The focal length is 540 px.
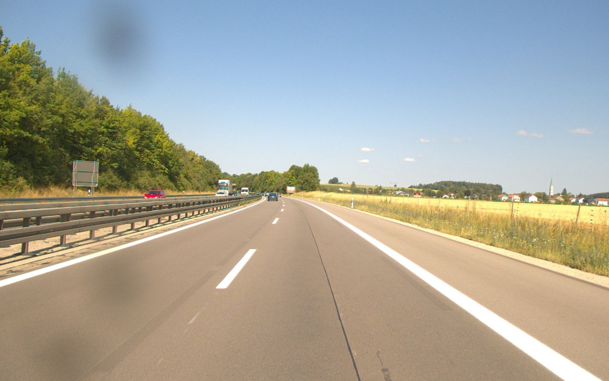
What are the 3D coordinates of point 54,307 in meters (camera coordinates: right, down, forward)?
(-3.27, 1.46, 7.10)

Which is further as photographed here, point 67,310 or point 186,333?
point 67,310

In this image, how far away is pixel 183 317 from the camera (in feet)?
21.5

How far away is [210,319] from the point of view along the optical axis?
6.43 m

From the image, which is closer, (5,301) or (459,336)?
(459,336)

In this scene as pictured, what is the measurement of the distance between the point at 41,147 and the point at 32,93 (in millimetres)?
5486

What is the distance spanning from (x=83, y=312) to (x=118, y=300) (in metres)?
0.74

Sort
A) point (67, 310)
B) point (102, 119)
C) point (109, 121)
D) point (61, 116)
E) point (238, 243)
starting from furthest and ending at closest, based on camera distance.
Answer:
1. point (102, 119)
2. point (109, 121)
3. point (61, 116)
4. point (238, 243)
5. point (67, 310)

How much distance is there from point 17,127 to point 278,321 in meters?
50.9

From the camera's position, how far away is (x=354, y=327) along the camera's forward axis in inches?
237

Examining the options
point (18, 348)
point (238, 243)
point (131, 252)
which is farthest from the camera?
point (238, 243)

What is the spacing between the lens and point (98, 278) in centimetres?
929

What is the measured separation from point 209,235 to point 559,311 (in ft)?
43.9

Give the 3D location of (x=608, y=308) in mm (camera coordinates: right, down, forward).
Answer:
(4111, 1515, 7182)

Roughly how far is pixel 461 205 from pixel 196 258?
2204 centimetres

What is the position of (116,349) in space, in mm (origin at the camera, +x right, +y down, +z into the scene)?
(-1828, 1471, 5256)

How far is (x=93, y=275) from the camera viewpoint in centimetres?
983

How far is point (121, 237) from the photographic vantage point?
17.4 m

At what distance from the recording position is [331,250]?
13926 millimetres

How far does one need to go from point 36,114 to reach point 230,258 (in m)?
47.3

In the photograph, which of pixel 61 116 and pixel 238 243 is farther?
pixel 61 116

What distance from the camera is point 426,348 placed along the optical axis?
17.1 ft

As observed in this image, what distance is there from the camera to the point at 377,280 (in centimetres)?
932
